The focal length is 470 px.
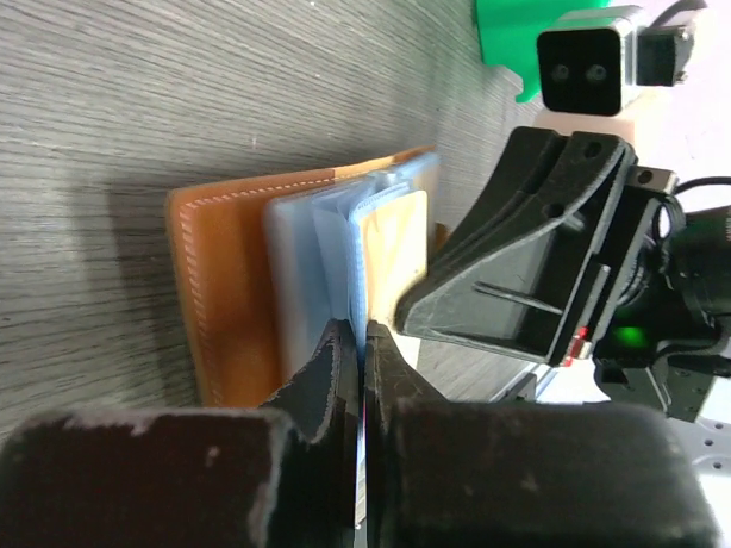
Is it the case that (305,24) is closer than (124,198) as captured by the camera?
No

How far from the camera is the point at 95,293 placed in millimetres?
124

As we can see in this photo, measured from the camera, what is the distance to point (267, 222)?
140 mm

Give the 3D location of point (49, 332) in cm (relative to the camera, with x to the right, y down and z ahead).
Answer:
(-7.8, 1.5, 11.5)

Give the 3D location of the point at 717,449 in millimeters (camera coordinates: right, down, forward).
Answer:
(274, 137, 357)

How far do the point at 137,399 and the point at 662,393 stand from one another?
0.29m

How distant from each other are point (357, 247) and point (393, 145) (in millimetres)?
127

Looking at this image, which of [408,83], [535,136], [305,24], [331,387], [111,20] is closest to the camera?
[331,387]

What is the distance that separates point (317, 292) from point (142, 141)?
6.5 centimetres

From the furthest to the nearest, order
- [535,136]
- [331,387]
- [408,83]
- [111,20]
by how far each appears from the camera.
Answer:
[408,83] → [535,136] → [111,20] → [331,387]

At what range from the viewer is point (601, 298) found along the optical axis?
0.20m

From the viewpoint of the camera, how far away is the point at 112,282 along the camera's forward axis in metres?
0.13

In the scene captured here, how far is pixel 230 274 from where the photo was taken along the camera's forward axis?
0.461ft

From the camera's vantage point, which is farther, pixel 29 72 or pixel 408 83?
pixel 408 83

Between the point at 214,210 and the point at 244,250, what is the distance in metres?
0.02

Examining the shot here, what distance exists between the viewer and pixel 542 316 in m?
0.20

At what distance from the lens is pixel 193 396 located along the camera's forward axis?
0.15 metres

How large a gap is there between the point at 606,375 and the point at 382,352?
24.2 cm

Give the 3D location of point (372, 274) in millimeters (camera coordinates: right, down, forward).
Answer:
(2, 0, 146)

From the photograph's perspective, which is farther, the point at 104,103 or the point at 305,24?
the point at 305,24

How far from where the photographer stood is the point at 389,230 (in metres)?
0.15

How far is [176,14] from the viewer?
0.438ft

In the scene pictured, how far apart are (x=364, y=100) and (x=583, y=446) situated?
0.20m
